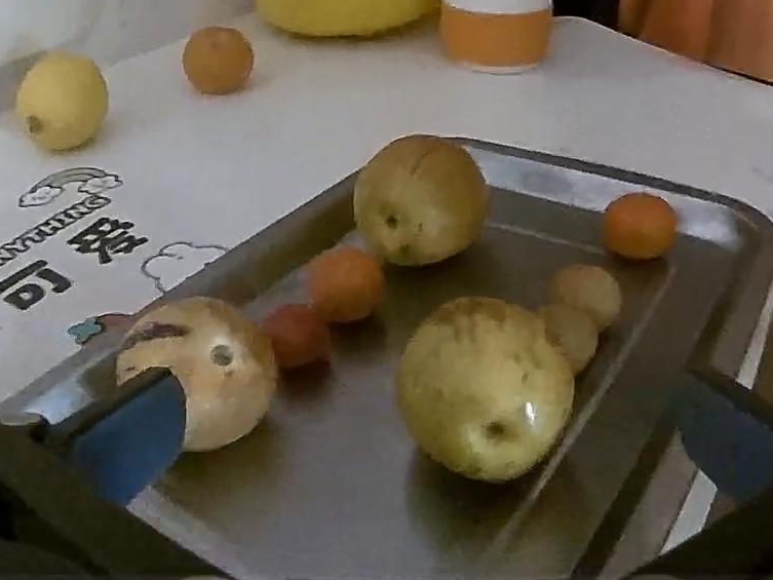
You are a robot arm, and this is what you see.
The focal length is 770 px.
Suppose a lens blur is added that grows stronger with distance from the camera. Which of the yellow pear or the lemon would be more blurred?
Answer:
the lemon
Nudge the yellow pear a little leftward in the picture: are the lemon and the yellow pear then closer together or further apart?
Answer:
closer together
Turning the image 90 degrees counterclockwise, in which half would the lemon land, top or bottom?
Answer:
bottom
A shout from the camera bounces off each object. Which of the lemon or the yellow pear sends its echo back quicker?
Answer:
the yellow pear
If you slide a card upward over the picture from the bottom, which of the lemon or the yellow pear disappears sooner?
Answer:
the yellow pear
